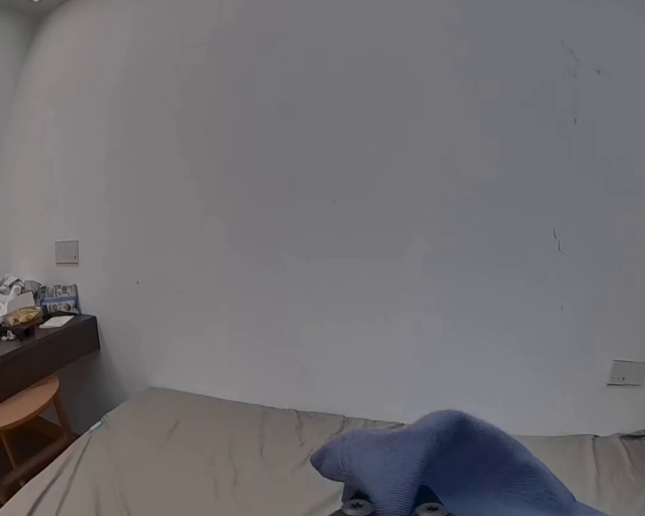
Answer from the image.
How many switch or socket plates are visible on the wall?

Two plates

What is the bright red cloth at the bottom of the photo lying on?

The cloth is blue rather than red, and it is over the beige-covered surface.

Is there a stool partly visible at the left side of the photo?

Yes, part of a wooden stool can be seen at the left.

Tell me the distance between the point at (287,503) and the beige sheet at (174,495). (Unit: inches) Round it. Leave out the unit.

11

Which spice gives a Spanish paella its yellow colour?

Saffron

